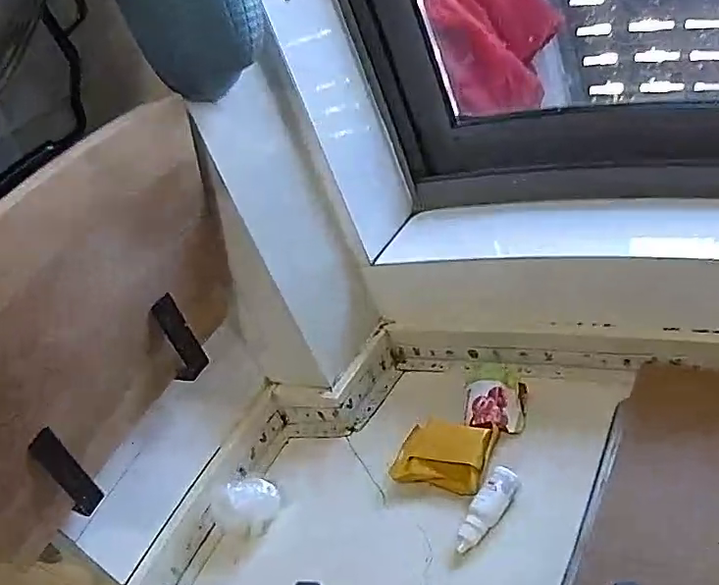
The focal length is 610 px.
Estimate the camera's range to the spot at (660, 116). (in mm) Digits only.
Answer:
517
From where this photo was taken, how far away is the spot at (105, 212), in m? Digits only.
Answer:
0.395
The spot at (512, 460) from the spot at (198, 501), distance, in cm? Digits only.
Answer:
29.6
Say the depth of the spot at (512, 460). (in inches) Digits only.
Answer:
18.5
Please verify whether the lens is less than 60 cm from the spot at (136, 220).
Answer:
yes
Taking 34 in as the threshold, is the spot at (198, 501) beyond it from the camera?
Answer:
no
